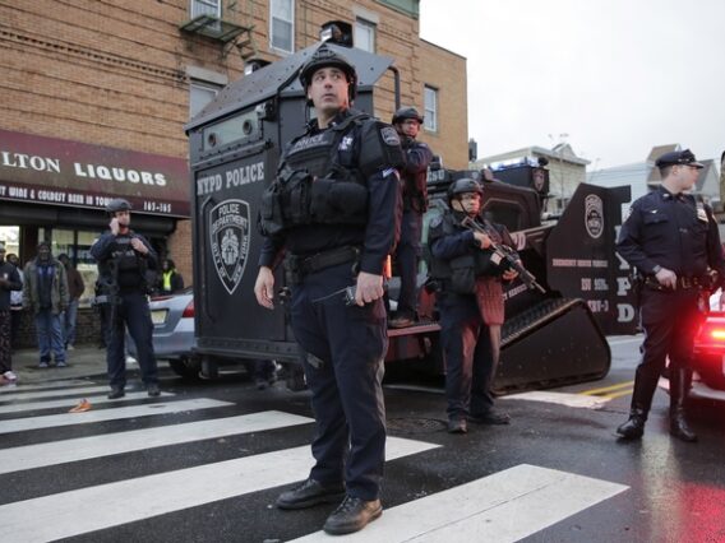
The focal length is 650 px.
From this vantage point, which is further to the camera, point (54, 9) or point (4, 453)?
point (54, 9)

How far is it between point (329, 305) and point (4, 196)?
33.0 feet

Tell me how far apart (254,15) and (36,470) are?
13660 mm

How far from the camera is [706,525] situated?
3.01 metres

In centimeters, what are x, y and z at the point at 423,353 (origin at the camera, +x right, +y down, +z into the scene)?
(57, 78, 611)

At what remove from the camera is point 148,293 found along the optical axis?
23.0 feet

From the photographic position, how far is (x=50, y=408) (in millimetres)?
6363

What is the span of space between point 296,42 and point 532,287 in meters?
12.7

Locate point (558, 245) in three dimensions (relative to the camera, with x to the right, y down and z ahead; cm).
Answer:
(218, -29, 725)

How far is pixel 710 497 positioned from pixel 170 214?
460 inches

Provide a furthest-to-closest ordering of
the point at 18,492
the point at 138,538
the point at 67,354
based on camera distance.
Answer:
1. the point at 67,354
2. the point at 18,492
3. the point at 138,538

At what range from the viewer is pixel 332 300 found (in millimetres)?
3044

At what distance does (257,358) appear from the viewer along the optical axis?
5798mm

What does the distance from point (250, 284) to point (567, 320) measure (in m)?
3.37

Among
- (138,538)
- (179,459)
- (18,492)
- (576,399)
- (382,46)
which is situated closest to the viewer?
(138,538)

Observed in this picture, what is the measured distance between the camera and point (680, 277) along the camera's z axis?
448 centimetres

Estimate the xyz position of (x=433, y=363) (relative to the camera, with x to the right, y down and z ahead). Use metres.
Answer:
(0.72, 0.94, 6.56)

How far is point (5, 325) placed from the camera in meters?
9.09

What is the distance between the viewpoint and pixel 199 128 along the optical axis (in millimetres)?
6518

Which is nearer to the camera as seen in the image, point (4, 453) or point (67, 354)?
point (4, 453)

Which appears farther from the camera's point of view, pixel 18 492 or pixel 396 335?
pixel 396 335

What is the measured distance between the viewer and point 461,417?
494cm

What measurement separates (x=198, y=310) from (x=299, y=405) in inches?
57.7
